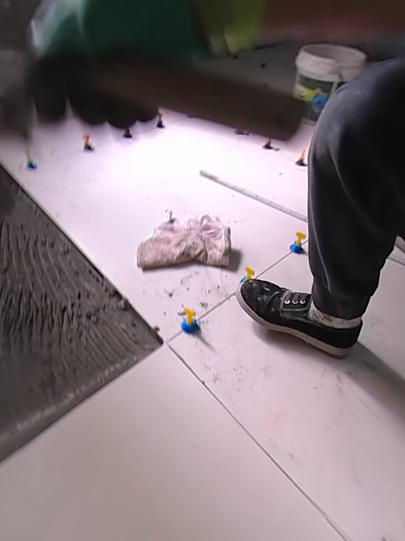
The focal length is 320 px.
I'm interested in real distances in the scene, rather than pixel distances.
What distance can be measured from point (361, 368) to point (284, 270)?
270 millimetres

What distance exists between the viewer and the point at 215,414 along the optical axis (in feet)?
1.744

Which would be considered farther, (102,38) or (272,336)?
(272,336)

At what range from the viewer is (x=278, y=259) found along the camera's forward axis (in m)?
0.795

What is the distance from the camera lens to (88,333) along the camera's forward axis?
2.072 ft

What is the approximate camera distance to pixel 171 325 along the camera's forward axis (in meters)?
0.642

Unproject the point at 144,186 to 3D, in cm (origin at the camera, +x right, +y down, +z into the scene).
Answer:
(-16.6, -24.1, 92.3)

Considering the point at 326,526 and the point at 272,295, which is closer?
the point at 326,526

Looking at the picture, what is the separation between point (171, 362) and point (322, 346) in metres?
0.291

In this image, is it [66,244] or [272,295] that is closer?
[272,295]

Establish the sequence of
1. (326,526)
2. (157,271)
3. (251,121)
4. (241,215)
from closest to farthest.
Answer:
(251,121)
(326,526)
(157,271)
(241,215)

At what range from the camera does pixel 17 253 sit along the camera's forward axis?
0.761 meters

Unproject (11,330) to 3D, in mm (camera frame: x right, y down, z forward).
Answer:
(-370, 116, 620)

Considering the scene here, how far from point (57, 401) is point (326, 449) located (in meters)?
0.440

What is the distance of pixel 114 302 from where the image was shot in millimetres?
692

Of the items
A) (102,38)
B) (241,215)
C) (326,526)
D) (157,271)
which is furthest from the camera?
(241,215)

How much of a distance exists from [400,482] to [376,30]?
57.8 cm

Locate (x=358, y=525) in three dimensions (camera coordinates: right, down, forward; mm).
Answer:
(215, 351, 440)

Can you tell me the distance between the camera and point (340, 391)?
0.569 metres

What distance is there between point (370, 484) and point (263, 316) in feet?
0.975

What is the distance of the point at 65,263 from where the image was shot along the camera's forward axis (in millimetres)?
754

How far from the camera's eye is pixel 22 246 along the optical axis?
2.568ft

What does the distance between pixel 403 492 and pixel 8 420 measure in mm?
608
